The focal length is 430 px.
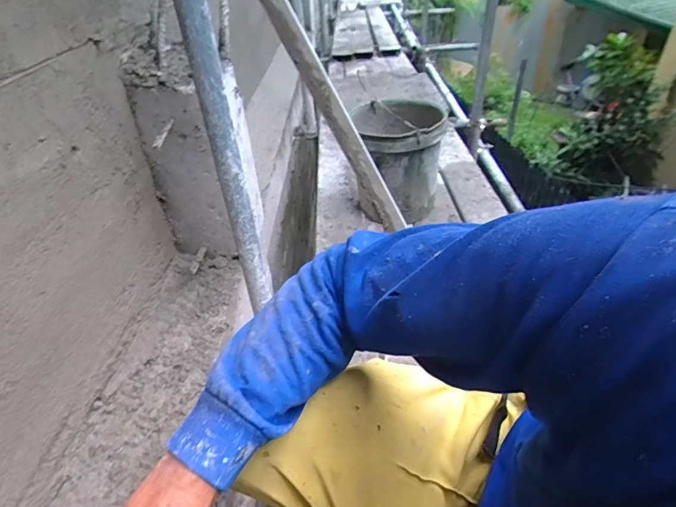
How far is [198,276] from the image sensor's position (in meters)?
1.244

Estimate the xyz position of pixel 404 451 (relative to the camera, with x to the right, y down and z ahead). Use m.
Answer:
(0.063, 0.188, 0.406)

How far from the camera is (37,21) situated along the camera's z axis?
0.709 meters

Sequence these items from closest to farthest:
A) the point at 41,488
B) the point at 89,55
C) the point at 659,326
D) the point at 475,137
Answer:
the point at 659,326 < the point at 41,488 < the point at 89,55 < the point at 475,137

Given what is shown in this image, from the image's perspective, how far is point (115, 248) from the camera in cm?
95.3

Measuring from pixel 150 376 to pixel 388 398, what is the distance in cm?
72.1

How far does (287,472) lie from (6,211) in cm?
57.7

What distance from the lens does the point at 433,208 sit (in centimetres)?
151.9

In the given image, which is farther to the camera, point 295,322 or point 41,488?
point 41,488

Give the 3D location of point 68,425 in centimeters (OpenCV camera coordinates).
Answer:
(-49.6, 31.7, 78.7)

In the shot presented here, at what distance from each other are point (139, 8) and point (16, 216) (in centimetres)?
64.4

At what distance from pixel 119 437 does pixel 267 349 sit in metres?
0.690

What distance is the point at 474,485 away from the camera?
0.443 meters

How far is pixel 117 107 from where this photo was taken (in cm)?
95.2

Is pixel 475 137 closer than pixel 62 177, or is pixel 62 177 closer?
pixel 62 177

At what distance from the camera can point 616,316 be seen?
6.88 inches

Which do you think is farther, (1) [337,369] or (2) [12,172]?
(2) [12,172]

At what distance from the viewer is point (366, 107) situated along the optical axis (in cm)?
146.2

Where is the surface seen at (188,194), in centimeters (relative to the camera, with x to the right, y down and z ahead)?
(-40.1, -15.7, 114.6)

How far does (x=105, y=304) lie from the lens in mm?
912

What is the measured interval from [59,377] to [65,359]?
3.2 cm

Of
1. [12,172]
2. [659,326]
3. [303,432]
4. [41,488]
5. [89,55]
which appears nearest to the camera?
[659,326]

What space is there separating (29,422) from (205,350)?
1.274 ft
